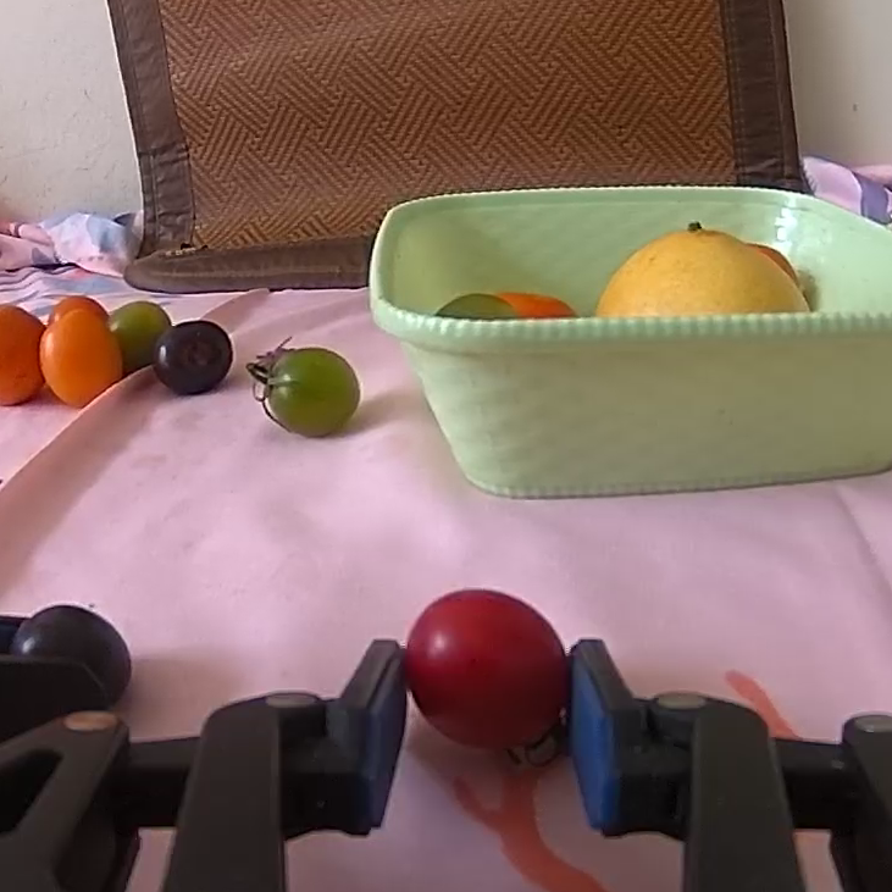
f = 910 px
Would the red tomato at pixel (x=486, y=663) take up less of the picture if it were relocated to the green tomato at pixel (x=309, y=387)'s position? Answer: yes
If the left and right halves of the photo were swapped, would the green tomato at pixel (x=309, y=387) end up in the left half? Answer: no
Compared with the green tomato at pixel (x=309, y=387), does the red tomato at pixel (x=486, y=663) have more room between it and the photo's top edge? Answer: yes
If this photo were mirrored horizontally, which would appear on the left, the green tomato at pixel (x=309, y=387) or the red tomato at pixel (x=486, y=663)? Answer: the red tomato
